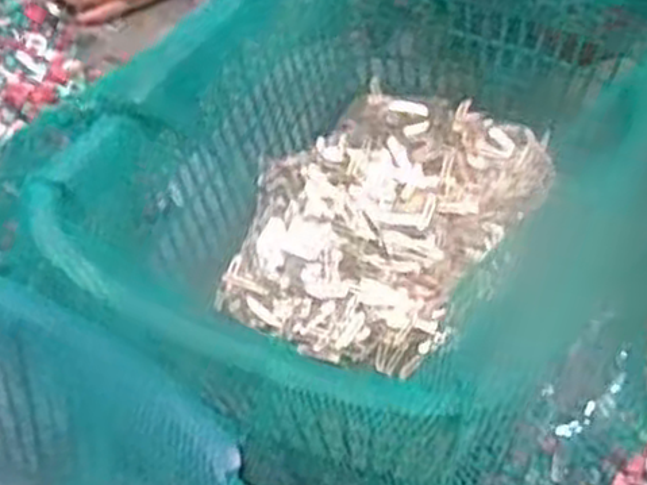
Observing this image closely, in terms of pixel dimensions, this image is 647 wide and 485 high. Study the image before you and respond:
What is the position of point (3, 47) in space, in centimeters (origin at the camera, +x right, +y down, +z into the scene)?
(-29.0, -17.6, 93.9)

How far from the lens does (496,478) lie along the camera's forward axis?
663 millimetres

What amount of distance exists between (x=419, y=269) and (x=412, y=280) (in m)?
0.011

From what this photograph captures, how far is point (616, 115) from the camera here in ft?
2.690

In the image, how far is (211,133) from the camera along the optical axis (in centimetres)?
77.8

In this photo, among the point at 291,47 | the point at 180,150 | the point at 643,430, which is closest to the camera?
the point at 643,430

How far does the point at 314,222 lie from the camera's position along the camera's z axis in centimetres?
80.7

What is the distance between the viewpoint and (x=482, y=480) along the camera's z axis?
0.664 metres

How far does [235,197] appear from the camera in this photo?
2.646 feet

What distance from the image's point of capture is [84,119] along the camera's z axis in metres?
0.690

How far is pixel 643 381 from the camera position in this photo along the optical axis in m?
0.704

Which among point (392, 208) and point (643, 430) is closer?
point (643, 430)

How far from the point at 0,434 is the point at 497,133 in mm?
460

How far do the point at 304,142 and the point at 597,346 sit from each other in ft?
0.984

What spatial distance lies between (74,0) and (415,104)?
0.368 meters

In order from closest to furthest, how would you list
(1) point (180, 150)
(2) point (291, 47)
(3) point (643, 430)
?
(3) point (643, 430), (1) point (180, 150), (2) point (291, 47)

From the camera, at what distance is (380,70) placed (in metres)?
0.925

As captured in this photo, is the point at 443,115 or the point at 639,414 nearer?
the point at 639,414

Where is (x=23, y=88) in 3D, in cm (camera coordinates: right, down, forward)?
(-26.3, -13.5, 90.8)

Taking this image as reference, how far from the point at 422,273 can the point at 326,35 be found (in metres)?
0.238

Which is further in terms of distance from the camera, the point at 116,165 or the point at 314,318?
the point at 314,318

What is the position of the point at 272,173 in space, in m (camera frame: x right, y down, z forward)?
(-0.041, -0.055, 0.830)

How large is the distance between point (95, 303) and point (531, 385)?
31.6cm
